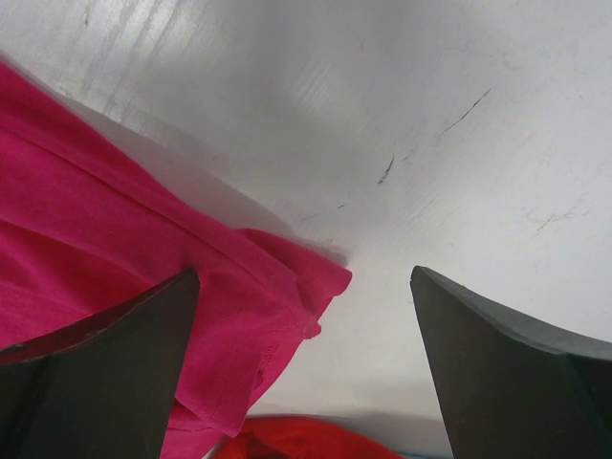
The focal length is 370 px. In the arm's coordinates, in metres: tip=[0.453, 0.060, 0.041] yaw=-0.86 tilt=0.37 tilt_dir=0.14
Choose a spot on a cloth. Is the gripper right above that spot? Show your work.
Cloth: pixel (94, 231)
Going straight down, the gripper lands at: (294, 247)
Offset right in the image ≈ -0.074 m
Offset up in the image ≈ 0.024 m
Image right, in the arm's axes = (cos(yaw), sin(yaw)) = (cos(-0.86), sin(-0.86)) = (0.652, -0.758)
Image up, in the arm's axes = (-sin(yaw), cos(yaw)) = (0.758, 0.652)
Move = offset right × image right + offset up × image up = -0.074 × (0.652, -0.758) + 0.024 × (0.758, 0.652) = (-0.030, 0.072) m
Goal = tip + move = (0.453, 0.060) + (-0.030, 0.072) = (0.423, 0.132) m
Distance to move = √((-0.030)² + 0.072²) = 0.078 m
Lined up (within 0.02 m)? 0.078 ≥ 0.02, so no
